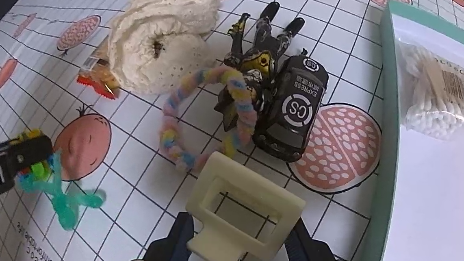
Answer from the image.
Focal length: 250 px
The black toy car near (x=293, y=100) measures 3.2 cm across.
